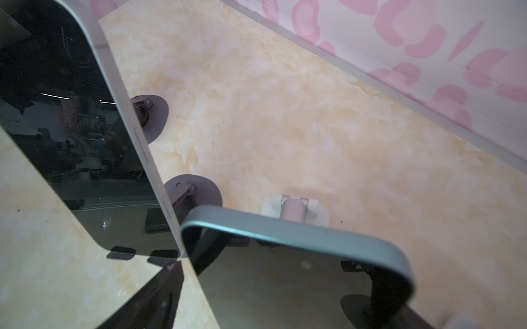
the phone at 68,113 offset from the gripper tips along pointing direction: 2 cm.
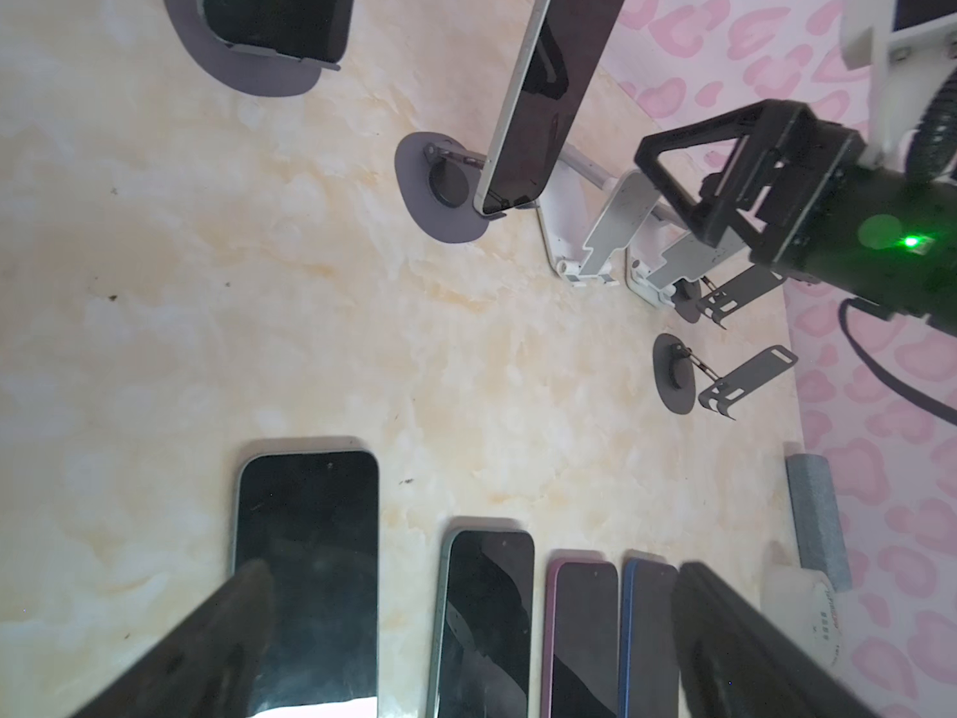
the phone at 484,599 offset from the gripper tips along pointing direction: 11 cm.
